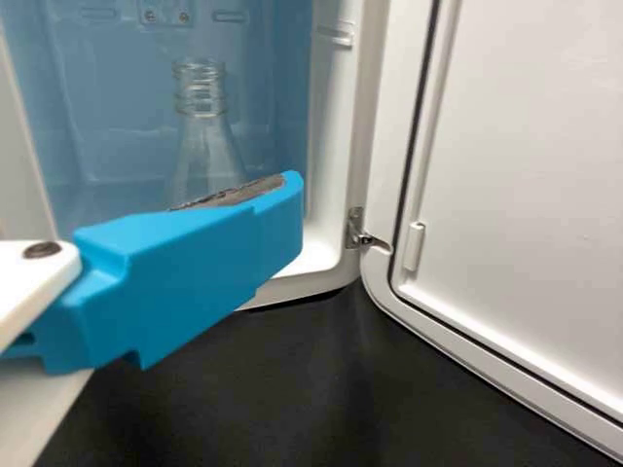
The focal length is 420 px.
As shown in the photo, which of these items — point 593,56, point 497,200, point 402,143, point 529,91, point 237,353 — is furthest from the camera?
point 237,353

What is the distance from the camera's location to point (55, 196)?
36.1cm

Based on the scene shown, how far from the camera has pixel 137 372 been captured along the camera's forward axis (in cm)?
27.5

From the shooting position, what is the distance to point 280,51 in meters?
0.408

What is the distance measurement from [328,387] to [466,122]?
0.176 m

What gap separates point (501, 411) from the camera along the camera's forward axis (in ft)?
0.829

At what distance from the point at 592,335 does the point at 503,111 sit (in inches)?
4.75

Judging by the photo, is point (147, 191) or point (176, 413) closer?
point (176, 413)

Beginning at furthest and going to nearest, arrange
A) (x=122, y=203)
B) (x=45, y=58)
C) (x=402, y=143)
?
(x=122, y=203) > (x=45, y=58) > (x=402, y=143)

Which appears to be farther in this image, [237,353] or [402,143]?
[237,353]

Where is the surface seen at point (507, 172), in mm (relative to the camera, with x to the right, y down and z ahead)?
(104, -32, 222)

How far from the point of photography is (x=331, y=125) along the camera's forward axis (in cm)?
31.1

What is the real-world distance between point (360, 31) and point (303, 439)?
0.775 ft

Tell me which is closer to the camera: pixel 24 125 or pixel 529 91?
pixel 529 91

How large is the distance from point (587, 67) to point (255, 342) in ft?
0.798

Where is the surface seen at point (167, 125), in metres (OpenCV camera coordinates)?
(-0.147, -0.114, 0.448)

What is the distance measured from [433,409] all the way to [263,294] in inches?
5.63

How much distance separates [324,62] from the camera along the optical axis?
12.10 inches

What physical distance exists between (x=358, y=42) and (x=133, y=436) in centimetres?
26.0

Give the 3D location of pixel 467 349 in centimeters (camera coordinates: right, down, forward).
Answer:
(10.0, 7.3, 26.9)

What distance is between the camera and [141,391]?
0.858 feet

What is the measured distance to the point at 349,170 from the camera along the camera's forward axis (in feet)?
0.963

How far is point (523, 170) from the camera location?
0.709 ft
